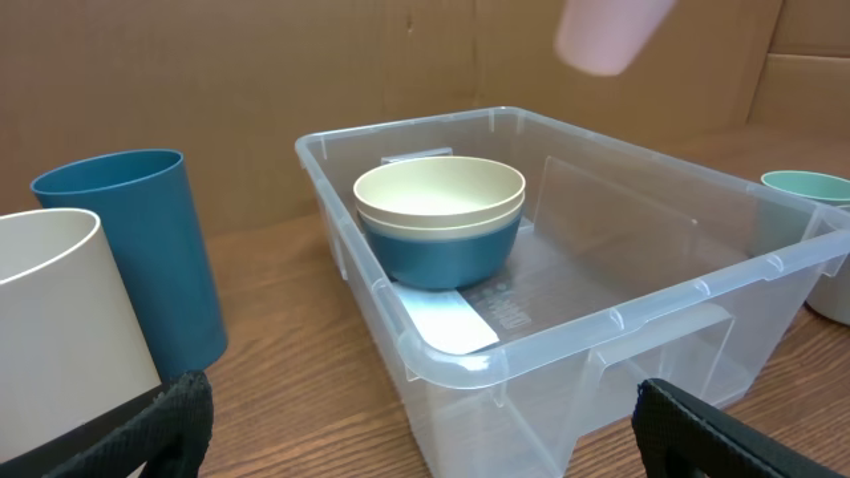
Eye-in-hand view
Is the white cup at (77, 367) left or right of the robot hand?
left
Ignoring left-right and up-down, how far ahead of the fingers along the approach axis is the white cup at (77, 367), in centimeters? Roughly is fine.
9 cm
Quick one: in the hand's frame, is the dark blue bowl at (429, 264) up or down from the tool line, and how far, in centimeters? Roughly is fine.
down by 12 cm
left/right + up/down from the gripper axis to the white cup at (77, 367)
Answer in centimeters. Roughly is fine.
left by 17 cm; down by 7 cm
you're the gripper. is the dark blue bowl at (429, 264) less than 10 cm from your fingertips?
no
